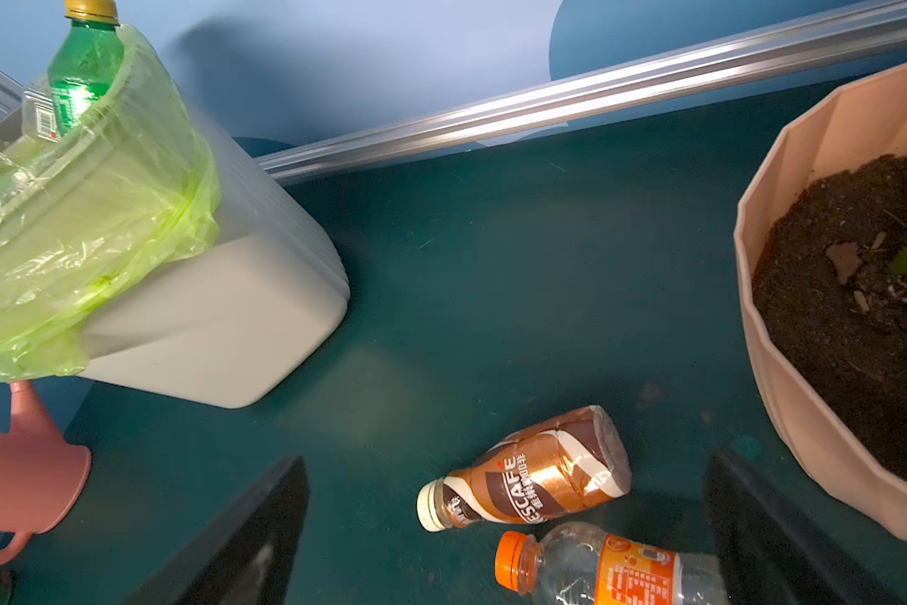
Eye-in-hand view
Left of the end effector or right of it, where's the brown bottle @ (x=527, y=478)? right
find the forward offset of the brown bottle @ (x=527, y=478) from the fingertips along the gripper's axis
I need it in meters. around 0.122 meters
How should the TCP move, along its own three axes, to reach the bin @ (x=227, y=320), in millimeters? left 238 millimeters, down 146 millimeters and forward 253 millimeters
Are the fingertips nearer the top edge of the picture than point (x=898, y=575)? yes
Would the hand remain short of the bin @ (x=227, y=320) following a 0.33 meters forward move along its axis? no
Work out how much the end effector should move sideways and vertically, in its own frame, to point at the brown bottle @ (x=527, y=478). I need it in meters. right 0.028 meters and down 0.173 meters
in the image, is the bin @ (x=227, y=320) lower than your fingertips no
